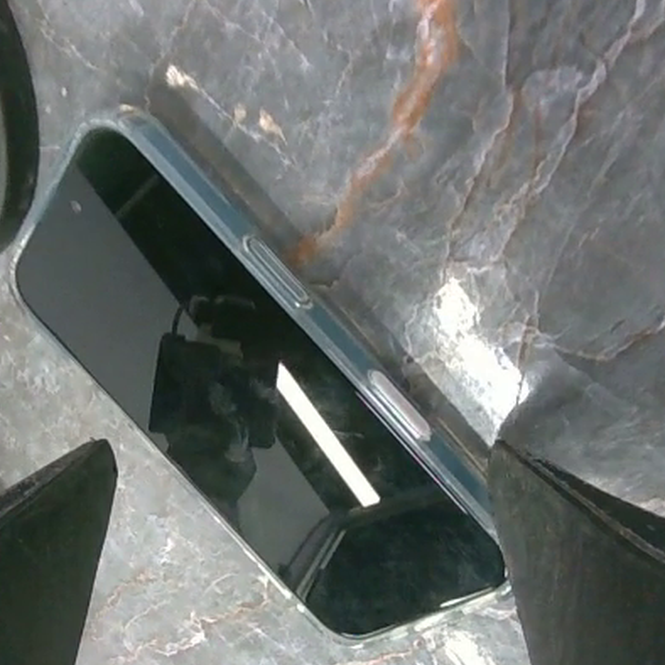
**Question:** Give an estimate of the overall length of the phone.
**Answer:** Roughly 15cm.

